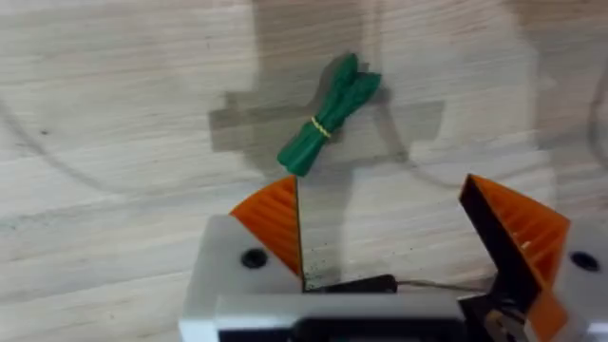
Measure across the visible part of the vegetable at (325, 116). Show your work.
True size ≈ 8.7 cm
Edges: (285, 166), (361, 72)
Size in pixels = √((361 - 285)² + (166 - 72)²) = 121 px
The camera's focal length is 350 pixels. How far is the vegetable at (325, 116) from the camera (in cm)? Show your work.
Distance from the camera = focal length × true size / size in pixels = 350 × 8.7 / 121 = 25.2 cm
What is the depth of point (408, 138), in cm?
29.2
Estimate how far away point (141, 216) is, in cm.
28.8
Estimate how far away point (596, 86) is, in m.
0.298
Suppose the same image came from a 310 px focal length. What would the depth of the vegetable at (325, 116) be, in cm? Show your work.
Distance from the camera = focal length × true size / size in pixels = 310 × 8.7 / 121 = 22.3 cm
